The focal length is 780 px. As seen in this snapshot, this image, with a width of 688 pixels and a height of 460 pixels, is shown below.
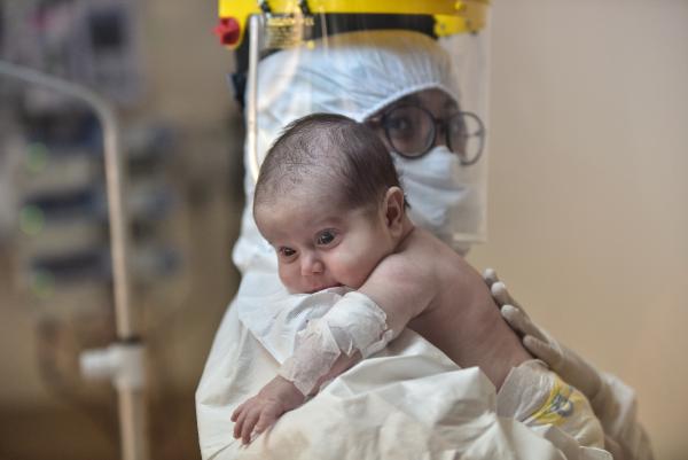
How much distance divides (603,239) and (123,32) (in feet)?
3.96

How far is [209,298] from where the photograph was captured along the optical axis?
1902mm

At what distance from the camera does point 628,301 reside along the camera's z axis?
1.07 metres

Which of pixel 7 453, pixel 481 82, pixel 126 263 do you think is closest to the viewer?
pixel 481 82

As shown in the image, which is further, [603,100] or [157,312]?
[157,312]

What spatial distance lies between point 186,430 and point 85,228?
1.95ft

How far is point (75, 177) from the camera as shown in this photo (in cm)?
172

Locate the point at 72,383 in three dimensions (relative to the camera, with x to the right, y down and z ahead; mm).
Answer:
(-653, 370, 1873)

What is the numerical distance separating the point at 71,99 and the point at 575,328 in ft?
4.06

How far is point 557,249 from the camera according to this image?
97cm

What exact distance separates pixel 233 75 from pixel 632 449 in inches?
25.2

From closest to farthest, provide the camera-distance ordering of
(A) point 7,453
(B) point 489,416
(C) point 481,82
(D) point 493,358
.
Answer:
(B) point 489,416
(D) point 493,358
(C) point 481,82
(A) point 7,453

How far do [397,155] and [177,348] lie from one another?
119 cm

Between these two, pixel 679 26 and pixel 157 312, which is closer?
pixel 679 26

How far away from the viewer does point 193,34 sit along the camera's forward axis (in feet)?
6.00

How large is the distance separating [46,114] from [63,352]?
1.85 ft

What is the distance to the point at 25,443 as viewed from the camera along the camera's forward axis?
1831mm

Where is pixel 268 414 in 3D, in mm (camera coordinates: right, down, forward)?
(-57, 140, 591)

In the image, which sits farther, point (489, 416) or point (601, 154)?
point (601, 154)

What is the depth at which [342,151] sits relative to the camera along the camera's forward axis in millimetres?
660

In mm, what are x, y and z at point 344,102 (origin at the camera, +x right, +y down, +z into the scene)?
(1, -141, 864)

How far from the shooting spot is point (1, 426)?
6.04ft

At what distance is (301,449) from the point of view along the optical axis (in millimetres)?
581
